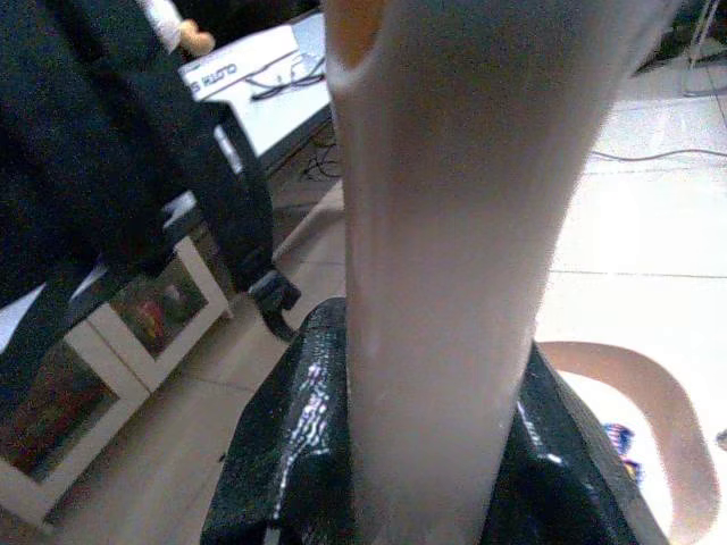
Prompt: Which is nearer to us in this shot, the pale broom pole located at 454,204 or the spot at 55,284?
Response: The pale broom pole located at 454,204 is closest.

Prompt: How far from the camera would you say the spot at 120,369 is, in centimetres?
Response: Somewhere near 107.8 centimetres.

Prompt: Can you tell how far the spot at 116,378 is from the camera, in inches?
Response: 42.2 inches.

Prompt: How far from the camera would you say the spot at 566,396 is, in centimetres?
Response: Looks like 6.4 centimetres.

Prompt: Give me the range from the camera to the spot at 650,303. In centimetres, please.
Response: 101.0 centimetres.

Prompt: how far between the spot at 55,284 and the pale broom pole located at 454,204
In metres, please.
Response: About 0.420 metres, straight-line.

